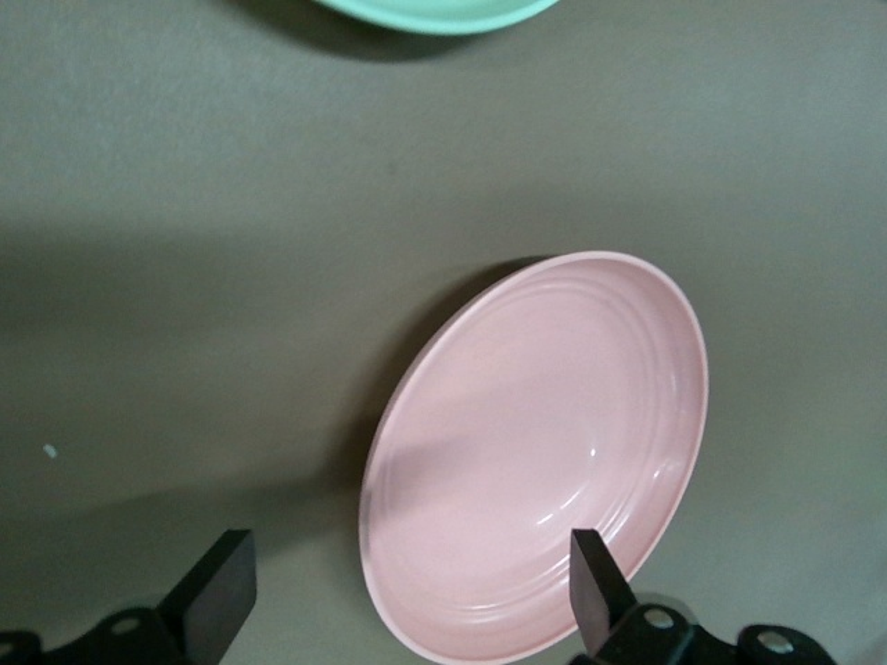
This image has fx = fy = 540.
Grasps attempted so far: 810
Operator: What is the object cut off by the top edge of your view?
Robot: A mint-green dish
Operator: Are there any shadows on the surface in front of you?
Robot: Yes, there are.
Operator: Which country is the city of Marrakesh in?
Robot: Marrakesh is in Morocco.
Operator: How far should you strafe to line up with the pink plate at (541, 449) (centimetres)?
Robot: 5.5 centimeters right
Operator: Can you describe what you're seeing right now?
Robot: I see a pink oval-looking dish on a plain greyish surface, with part of a mint-green dish at the top and two black gripper fingers at the bottom.
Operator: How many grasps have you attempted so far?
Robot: I have attempted 810 grasps so far.
